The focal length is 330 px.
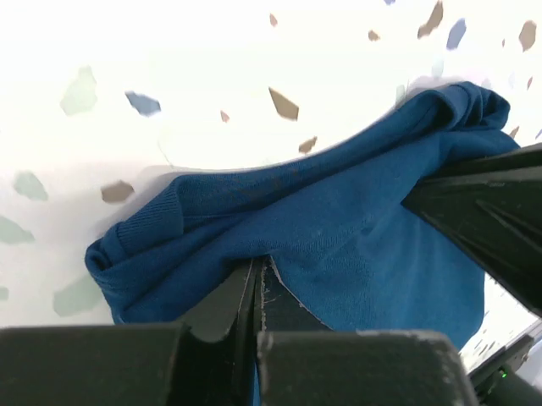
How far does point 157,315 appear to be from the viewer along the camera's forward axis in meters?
0.122

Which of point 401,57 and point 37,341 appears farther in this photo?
point 401,57

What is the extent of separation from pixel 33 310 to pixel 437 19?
0.210 meters

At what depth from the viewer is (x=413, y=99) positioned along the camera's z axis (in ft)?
0.540

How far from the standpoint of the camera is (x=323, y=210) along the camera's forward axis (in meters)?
0.140

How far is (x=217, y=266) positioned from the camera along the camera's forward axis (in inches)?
4.86

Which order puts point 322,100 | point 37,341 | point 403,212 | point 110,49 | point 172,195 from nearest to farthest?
point 37,341 < point 110,49 < point 172,195 < point 322,100 < point 403,212

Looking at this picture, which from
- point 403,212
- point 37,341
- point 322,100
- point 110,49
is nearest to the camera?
point 37,341

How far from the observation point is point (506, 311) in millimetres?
411

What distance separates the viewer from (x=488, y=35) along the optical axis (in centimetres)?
18.0

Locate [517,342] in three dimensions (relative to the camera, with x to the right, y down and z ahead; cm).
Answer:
(36.7, 20.9, 49.6)

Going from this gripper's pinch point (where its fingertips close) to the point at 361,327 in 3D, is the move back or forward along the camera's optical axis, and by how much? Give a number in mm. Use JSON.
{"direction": "forward", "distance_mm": 28}

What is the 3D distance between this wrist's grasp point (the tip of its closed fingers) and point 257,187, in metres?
0.034

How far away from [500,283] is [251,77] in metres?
0.136

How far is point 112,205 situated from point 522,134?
0.281 metres

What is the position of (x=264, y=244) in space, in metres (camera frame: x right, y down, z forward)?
(-0.005, 0.015, 0.127)

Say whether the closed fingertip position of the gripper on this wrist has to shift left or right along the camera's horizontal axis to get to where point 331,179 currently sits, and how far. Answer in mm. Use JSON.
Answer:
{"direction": "right", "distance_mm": 33}

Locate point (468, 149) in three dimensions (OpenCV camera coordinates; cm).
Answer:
(10.0, -2.9, 17.0)

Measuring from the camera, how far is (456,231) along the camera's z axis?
15.7 cm

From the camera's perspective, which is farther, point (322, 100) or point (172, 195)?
point (322, 100)

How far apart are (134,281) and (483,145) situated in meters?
0.178

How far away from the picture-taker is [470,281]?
235 millimetres

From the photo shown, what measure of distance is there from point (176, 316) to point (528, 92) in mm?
263

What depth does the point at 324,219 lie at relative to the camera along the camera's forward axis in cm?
13.9

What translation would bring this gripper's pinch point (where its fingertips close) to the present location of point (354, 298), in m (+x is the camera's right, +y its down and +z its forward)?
(0.048, 0.023, 0.021)

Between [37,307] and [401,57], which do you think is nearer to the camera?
[37,307]

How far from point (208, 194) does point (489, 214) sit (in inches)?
4.75
